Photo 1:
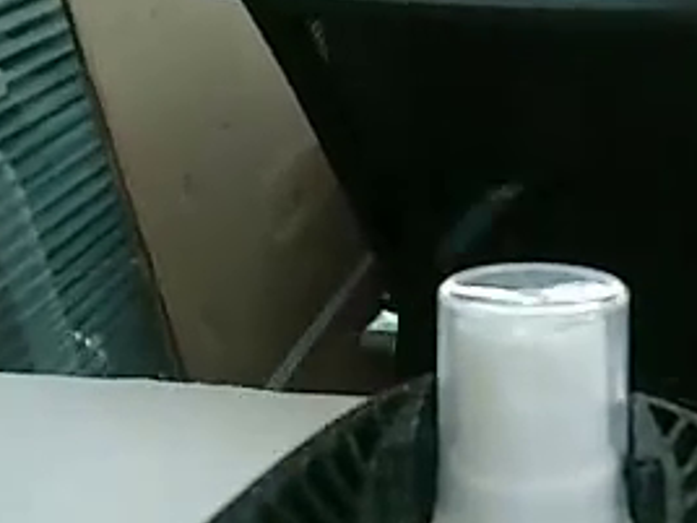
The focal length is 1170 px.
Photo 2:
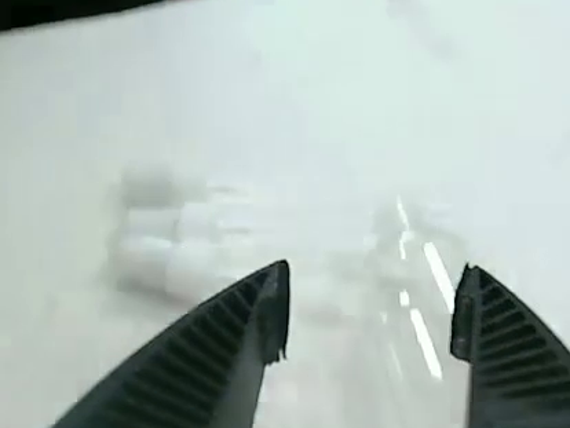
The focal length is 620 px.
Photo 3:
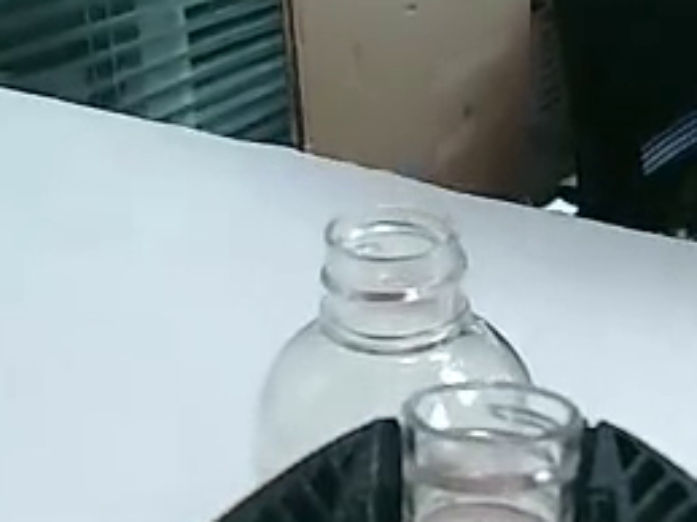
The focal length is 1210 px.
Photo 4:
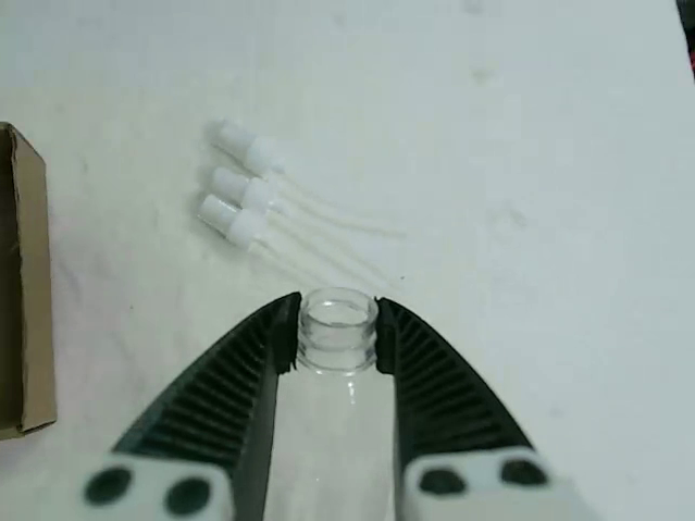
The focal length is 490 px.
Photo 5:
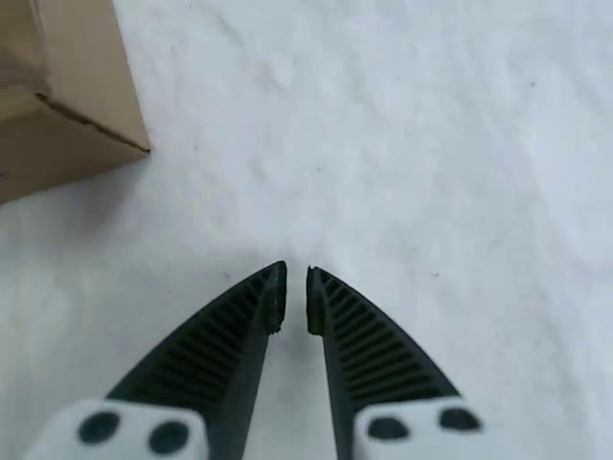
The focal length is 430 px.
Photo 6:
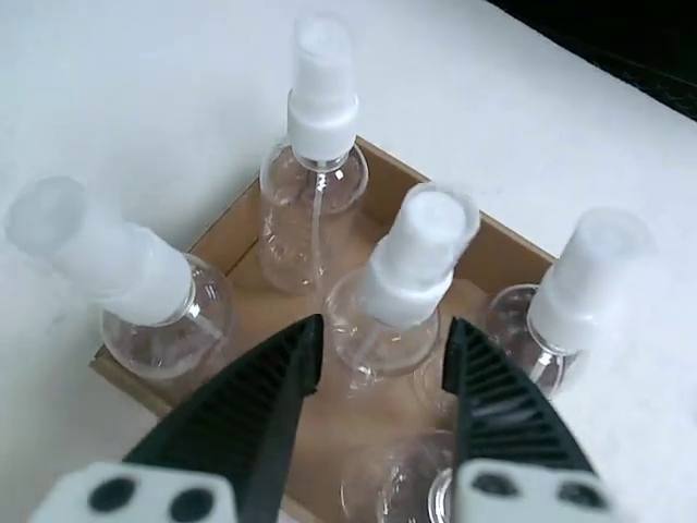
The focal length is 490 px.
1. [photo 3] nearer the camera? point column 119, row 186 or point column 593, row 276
Pretty sure it's point column 593, row 276.
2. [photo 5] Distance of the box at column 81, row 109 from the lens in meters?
0.117 m from the camera.
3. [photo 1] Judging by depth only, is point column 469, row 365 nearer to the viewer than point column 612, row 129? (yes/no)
yes
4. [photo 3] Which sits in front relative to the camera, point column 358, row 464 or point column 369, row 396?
Point column 358, row 464.
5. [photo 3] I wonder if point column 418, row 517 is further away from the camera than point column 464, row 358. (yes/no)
no
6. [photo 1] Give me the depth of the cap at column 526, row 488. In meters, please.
Close to 0.126 m.
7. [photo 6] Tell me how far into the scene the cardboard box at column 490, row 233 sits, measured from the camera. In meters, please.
Close to 0.255 m.
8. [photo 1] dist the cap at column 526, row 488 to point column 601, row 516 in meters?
Around 0.010 m.
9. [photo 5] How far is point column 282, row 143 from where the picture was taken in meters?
0.155 m, roughly.
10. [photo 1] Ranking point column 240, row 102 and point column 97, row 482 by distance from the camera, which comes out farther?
It would be point column 240, row 102.
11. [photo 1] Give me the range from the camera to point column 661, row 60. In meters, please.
Approximately 0.510 m.
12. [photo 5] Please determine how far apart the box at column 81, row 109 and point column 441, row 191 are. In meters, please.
Best guess: 0.112 m.
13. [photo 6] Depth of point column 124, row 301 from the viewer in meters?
It's about 0.121 m away.
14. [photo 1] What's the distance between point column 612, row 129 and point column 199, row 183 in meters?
My estimate is 0.781 m.
